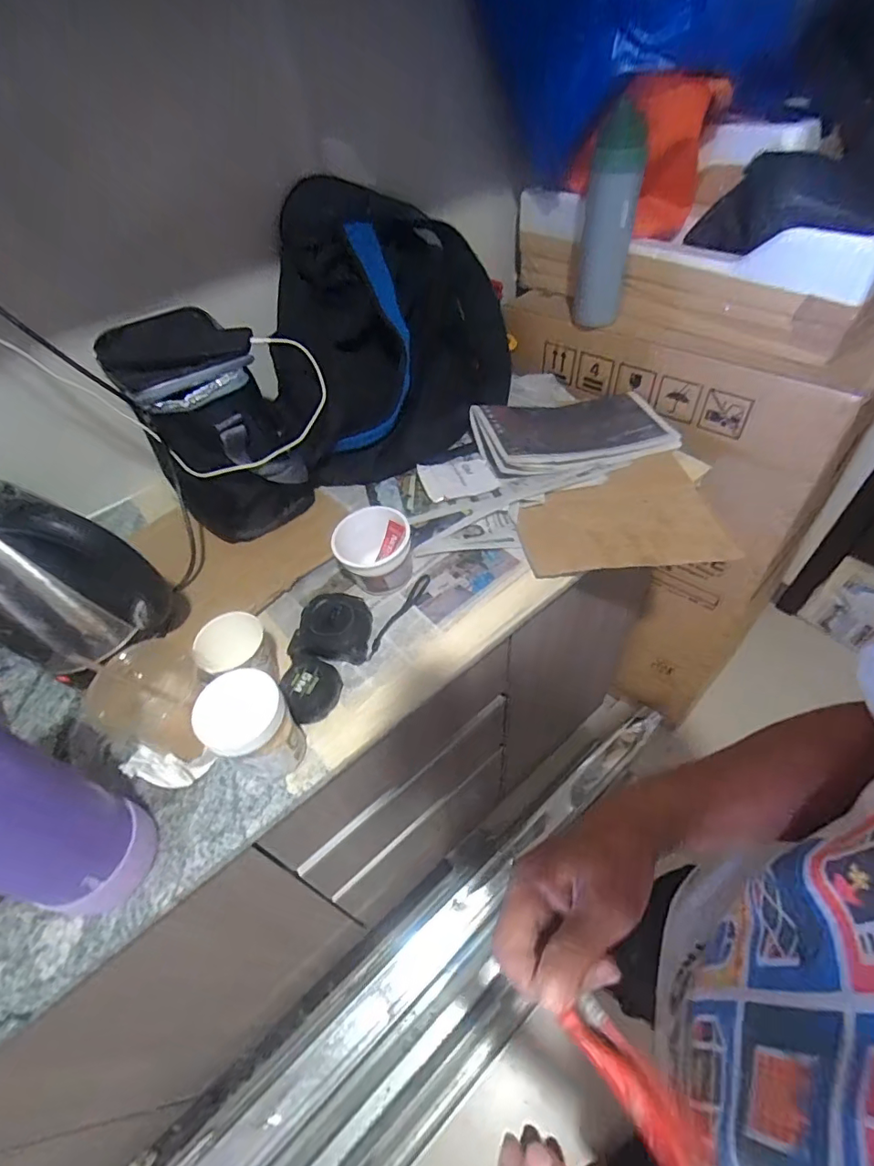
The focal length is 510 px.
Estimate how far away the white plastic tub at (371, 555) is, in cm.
63.2
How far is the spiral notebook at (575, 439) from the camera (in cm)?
82.0
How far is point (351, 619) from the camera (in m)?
0.59
